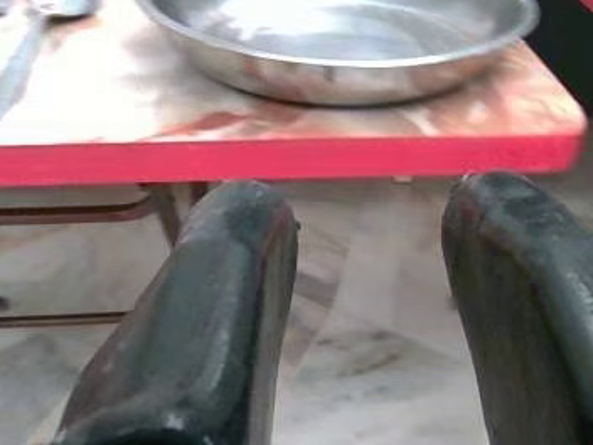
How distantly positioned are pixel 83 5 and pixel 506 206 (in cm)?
33.3

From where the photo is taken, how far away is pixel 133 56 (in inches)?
12.74

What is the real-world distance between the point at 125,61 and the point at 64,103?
1.74 inches

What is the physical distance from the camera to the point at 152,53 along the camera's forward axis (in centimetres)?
32.6

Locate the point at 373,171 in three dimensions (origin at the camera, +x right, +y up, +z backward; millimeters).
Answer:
(31, 20, -272)

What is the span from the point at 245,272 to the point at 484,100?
23.7 centimetres

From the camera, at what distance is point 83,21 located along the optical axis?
36.1 cm

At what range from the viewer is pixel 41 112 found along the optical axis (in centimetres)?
28.2

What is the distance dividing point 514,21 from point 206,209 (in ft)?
0.915

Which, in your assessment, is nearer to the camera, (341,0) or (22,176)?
(22,176)

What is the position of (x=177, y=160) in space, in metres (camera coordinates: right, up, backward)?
(-0.045, 0.023, -0.268)

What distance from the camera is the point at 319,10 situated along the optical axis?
1.171ft

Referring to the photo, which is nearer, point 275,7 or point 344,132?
point 344,132

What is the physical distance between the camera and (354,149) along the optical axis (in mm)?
265

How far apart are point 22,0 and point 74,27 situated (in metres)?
0.047

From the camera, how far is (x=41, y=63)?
322 millimetres

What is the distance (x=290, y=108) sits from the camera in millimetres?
279

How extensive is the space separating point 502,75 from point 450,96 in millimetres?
35

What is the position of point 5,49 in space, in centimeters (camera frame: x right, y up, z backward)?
(-13.4, 8.0, -33.3)

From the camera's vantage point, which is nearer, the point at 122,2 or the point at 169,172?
the point at 169,172

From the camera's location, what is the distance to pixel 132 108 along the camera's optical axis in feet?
0.929
